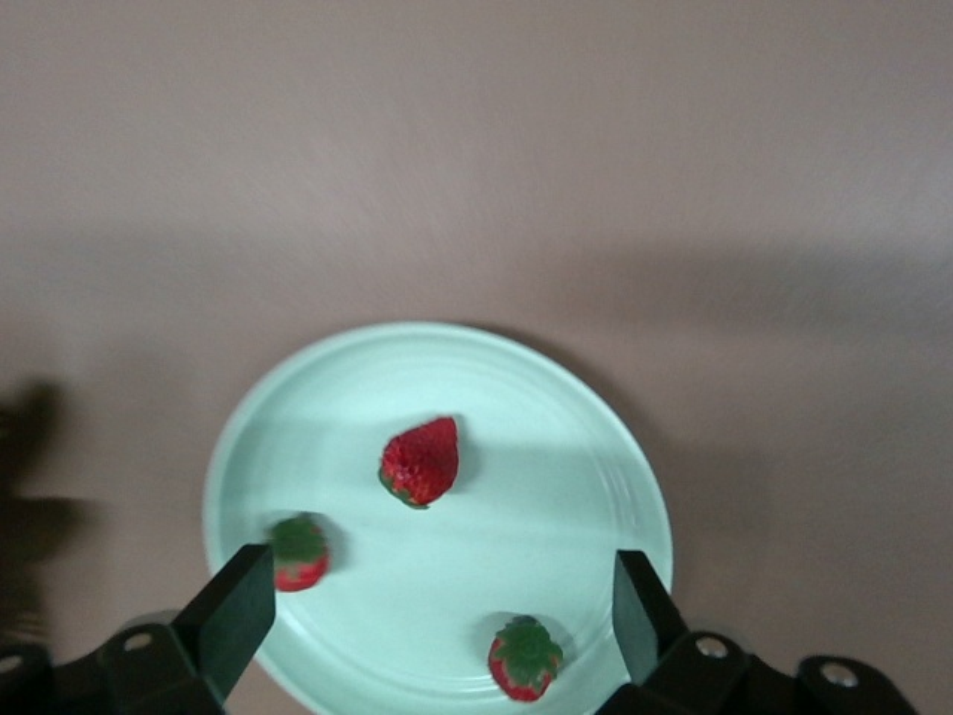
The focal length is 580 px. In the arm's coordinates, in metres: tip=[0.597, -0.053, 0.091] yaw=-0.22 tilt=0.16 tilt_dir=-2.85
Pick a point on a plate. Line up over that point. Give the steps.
Plate: pixel (568, 498)
Going straight down, the gripper lands at: (486, 470)
Offset right in the image: about 0.035 m
Offset up in the image: about -0.012 m
Image right, in the arm's axes = (cos(yaw), sin(yaw)) = (cos(-0.22), sin(-0.22)) = (0.976, -0.218)
Image up, in the arm's axes = (-sin(yaw), cos(yaw)) = (0.218, 0.976)
Move = offset right * image right + offset up * image up = 0.035 * (0.976, -0.218) + (-0.012) * (0.218, 0.976) = (0.032, -0.019) m
New position = tip + move = (0.597, -0.053) + (0.032, -0.019) = (0.629, -0.072) m
Length of the move = sqrt(0.032^2 + (-0.019)^2) = 0.037 m
Lined up to begin with (within 0.02 m)? 0.037 >= 0.02, so no
